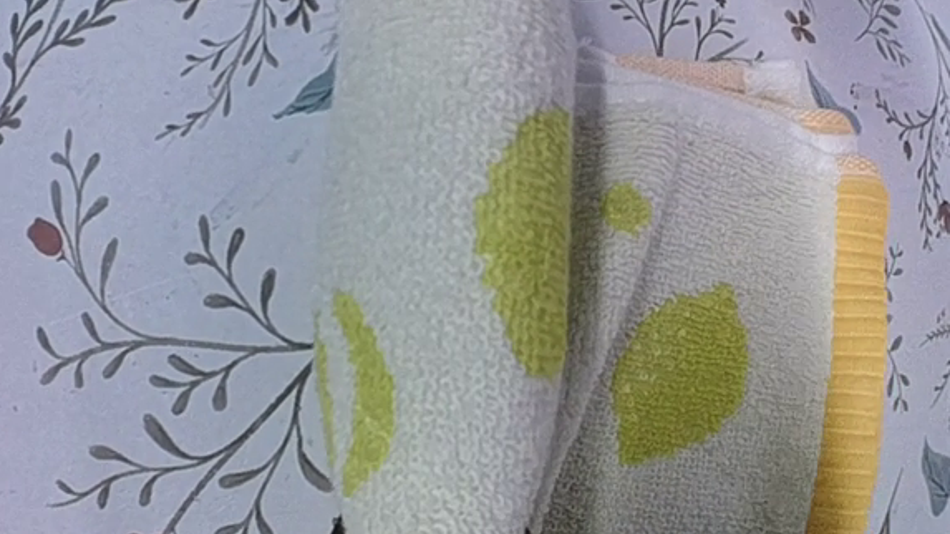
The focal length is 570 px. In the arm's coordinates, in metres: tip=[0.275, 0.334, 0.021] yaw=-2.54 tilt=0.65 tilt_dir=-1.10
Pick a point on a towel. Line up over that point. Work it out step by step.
Towel: at (597, 362)
Spot straight below the gripper: (429, 497)
Gap right in the image ≈ 0.034 m
Gap up in the image ≈ 0.023 m
Image right, in the arm's axes = (cos(yaw), sin(yaw)) = (cos(-2.54), sin(-2.54)) = (-0.824, -0.566)
Image up, in the arm's axes = (-sin(yaw), cos(yaw)) = (0.566, -0.824)
Move = gap right × image right + gap up × image up = 0.034 × (-0.824, -0.566) + 0.023 × (0.566, -0.824) = (-0.015, -0.038) m
New position = tip + move = (0.275, 0.334) + (-0.015, -0.038) = (0.260, 0.296) m
Distance to move = √((-0.015)² + (-0.038)²) = 0.041 m
Already lined up (within 0.02 m)? 0.041 ≥ 0.02, so no
